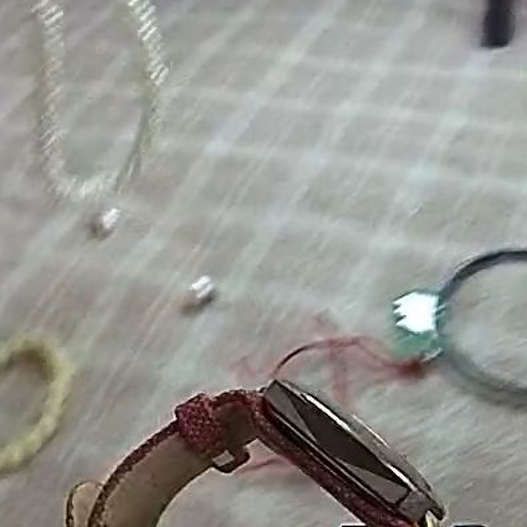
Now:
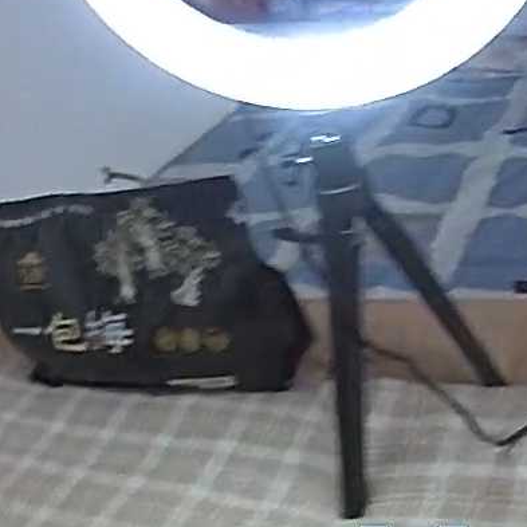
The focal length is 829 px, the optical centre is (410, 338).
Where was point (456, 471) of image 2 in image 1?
out of view
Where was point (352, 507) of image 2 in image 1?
[494, 40]
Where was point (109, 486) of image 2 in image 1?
[211, 23]
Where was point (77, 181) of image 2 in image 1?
out of view
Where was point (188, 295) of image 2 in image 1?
out of view
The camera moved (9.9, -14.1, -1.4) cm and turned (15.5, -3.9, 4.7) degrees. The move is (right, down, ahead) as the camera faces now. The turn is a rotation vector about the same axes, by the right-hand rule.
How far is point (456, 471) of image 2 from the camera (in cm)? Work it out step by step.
Match in image 1: out of view, so can't triangulate
Depth ≈ 45.7 cm
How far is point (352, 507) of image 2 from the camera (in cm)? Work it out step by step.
Match in image 1: (494, 40)
Lens distortion: too large to triangulate
Depth ≈ 44.6 cm
